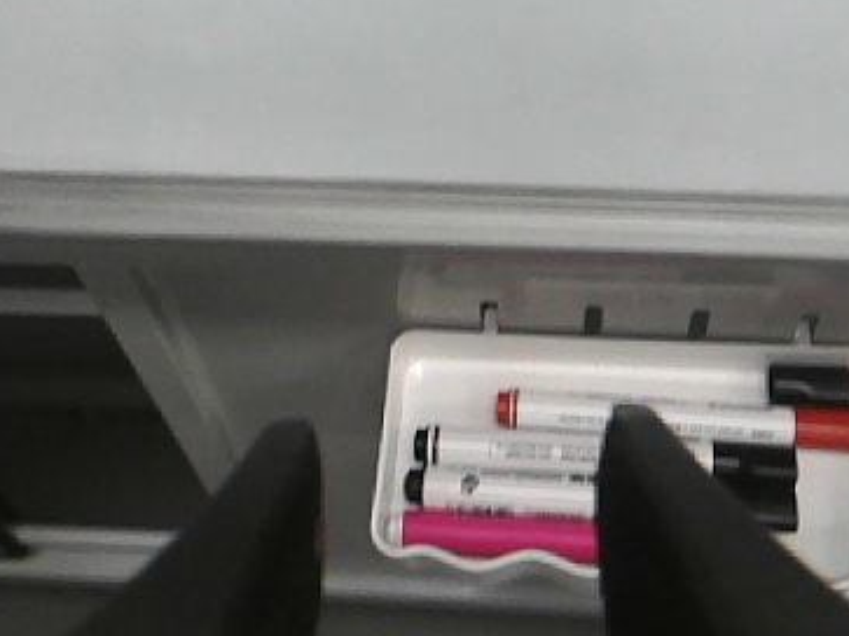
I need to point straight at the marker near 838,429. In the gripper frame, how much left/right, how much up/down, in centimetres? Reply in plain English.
The in-plane displacement from the gripper axis to the marker near 838,429 amounts to 14.0 centimeters to the right and 16.6 centimeters down.
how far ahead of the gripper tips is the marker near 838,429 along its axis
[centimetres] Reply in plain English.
The fingertips would draw even with the marker near 838,429 after a forward move of 26.7 centimeters.
